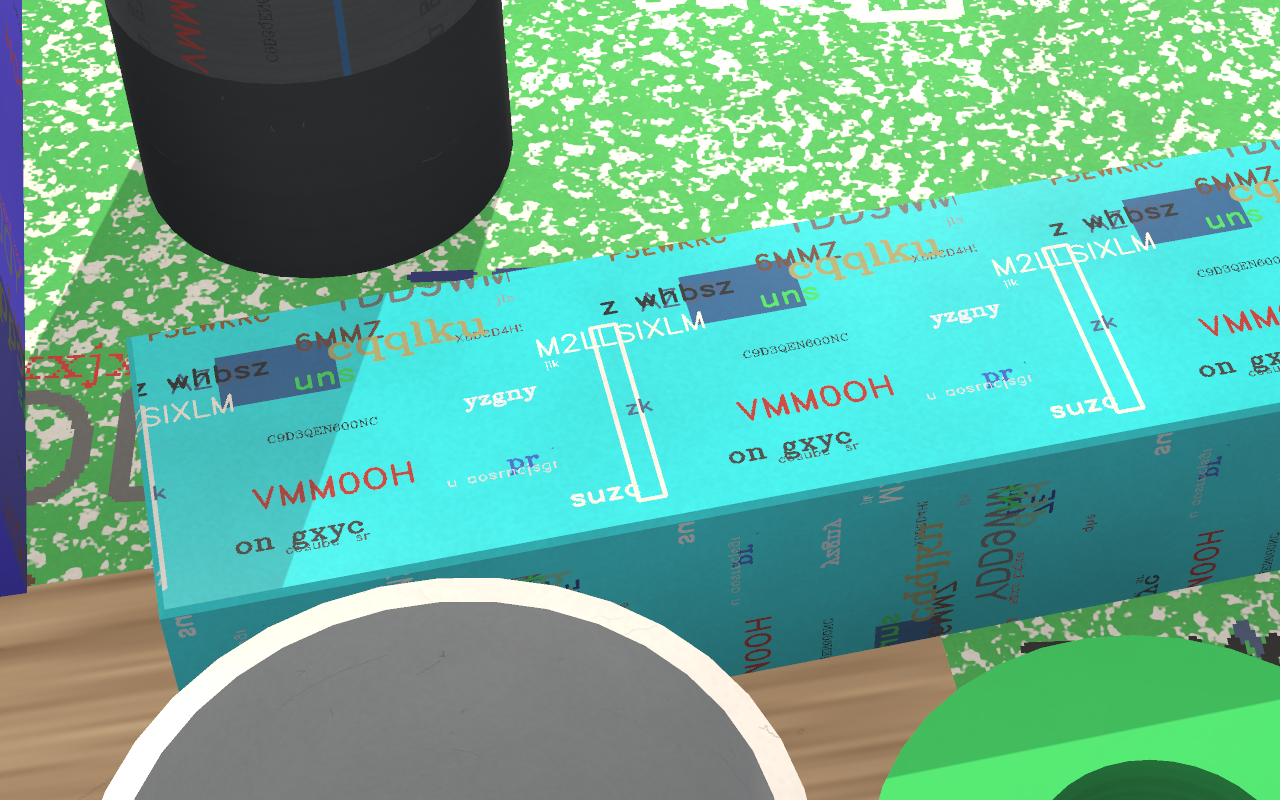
1. Would you say pixel [395, 607] or pixel [638, 306] is farther from the camera?
pixel [638, 306]
2. Is pixel [909, 387] less than 80 cm from the camera? Return a boolean.
True
3. I'm wondering how far pixel [1073, 522] is from pixel [395, 607]. In centimeters, please.
11.6
4. What's the depth to pixel [1021, 381]? In centimeters, please.
33.7
5. How far apart, point to point, are pixel [909, 387] and pixel [1023, 412]? In centimeters, please.
1.5
6. From the viewpoint of this shot, is pixel [112, 367] under 20 cm away? Return a boolean.
False
7. How far away from the viewer does pixel [1073, 522] sit? In centimeters, please.
34.1
